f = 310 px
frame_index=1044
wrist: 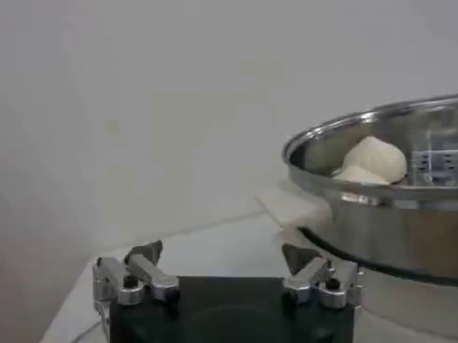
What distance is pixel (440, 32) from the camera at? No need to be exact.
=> 62 cm
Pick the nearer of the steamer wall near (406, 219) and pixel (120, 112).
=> The steamer wall near (406, 219)
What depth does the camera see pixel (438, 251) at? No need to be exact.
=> 21 cm
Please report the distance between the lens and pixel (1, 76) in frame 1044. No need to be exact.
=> 59 cm
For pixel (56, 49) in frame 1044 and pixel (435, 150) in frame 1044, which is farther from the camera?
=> Pixel (56, 49) in frame 1044
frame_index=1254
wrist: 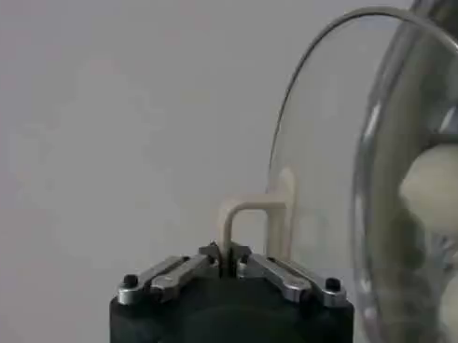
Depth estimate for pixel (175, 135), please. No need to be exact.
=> 53 cm
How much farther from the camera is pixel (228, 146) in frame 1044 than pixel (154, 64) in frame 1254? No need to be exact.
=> 16 cm
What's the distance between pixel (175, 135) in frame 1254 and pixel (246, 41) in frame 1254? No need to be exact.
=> 19 cm
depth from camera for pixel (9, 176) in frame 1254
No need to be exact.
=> 53 cm
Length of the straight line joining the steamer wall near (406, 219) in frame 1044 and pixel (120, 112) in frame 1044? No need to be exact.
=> 56 cm
